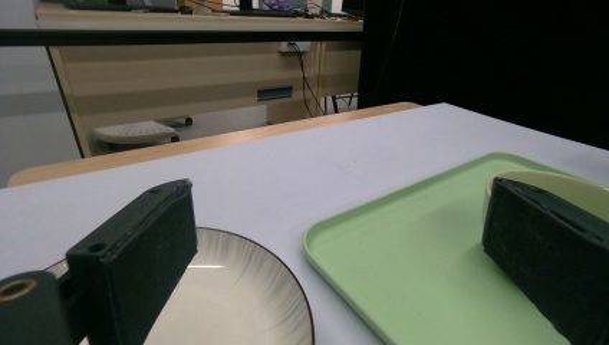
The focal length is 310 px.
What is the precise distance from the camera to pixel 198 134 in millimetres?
1860

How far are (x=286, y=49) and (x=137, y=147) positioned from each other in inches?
36.71

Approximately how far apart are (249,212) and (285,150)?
0.512 feet

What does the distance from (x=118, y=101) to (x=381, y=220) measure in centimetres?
122.7

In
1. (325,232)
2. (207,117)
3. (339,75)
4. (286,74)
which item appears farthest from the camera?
(207,117)

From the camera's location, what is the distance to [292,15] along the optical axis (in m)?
1.545

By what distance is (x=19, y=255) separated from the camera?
241 millimetres

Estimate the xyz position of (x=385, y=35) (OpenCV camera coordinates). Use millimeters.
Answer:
(359, -595, 1348)

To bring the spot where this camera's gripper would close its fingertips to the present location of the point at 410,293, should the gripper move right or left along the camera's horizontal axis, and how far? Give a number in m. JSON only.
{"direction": "right", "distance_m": 0.068}

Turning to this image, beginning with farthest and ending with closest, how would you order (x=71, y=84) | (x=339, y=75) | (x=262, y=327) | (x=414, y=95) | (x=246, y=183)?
(x=339, y=75) > (x=414, y=95) > (x=71, y=84) > (x=246, y=183) > (x=262, y=327)

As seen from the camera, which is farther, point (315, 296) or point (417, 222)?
point (417, 222)

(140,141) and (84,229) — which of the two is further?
(140,141)

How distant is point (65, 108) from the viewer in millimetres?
1075

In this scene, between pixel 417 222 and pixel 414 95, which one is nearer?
pixel 417 222

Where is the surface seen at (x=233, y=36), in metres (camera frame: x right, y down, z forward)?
(-0.254, -0.493, 1.129)

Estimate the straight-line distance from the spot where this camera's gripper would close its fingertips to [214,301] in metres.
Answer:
0.146

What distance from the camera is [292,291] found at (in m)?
0.199

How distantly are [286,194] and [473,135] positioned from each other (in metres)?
0.388

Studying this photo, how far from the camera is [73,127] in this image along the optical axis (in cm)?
113.3

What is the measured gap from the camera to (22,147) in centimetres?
102.7

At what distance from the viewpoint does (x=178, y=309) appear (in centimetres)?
20.3

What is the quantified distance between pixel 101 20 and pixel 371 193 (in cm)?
111.0

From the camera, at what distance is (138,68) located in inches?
46.31

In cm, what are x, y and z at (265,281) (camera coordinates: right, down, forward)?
(-2.6, 7.6, 21.6)

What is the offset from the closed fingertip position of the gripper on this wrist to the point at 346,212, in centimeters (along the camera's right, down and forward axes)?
(3.1, 3.2, 18.7)

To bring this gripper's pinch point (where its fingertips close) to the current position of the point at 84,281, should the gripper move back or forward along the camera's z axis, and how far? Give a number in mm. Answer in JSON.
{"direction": "back", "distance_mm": 55}

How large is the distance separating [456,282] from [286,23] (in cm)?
134.1
